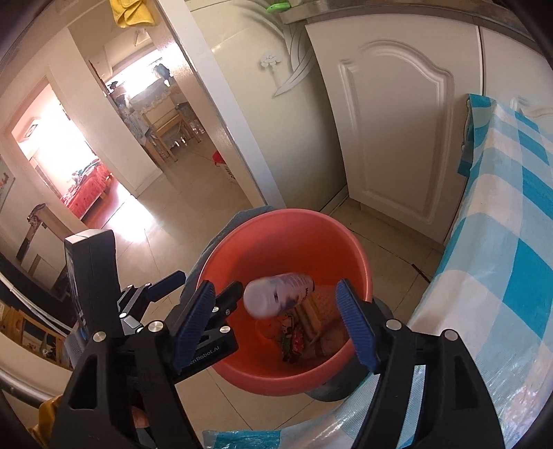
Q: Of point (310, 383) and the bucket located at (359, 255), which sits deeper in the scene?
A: bucket located at (359, 255)
